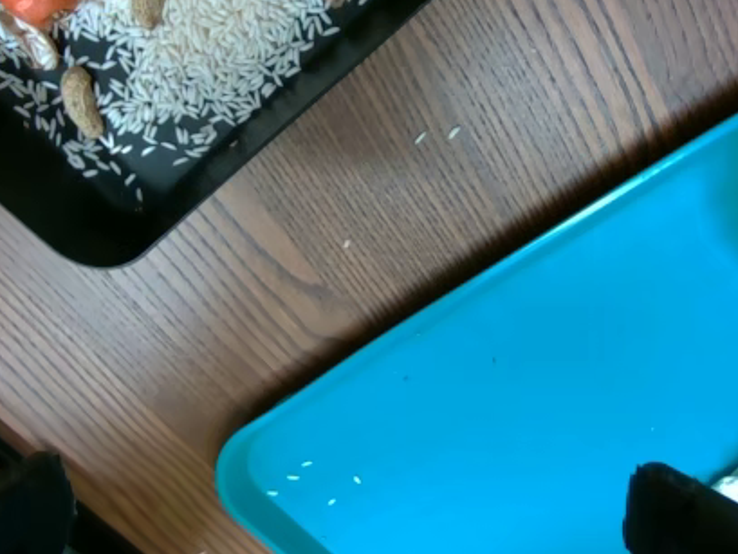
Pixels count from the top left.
Depth estimate for the spot at column 195, row 453, please. A rough figure will do. Reply in plain English.
It's about 32 centimeters away.
Depth estimate for the spot at column 524, row 415, please. A rough figure will do. Reply in plain English.
It's about 30 centimeters away.
Depth estimate for the spot at column 22, row 376, please. A rough figure will do. Reply in plain English.
It's about 30 centimeters away.
Depth estimate for the spot at column 408, row 408, please. A rough figure will do. Reply in plain English.
It's about 30 centimeters away.
Depth estimate for the spot at column 466, row 369, please. A rough figure will do. Reply in plain English.
It's about 29 centimeters away.
Depth estimate for the spot at column 544, row 450, please. A rough figure will do. Reply in plain English.
It's about 31 centimeters away.
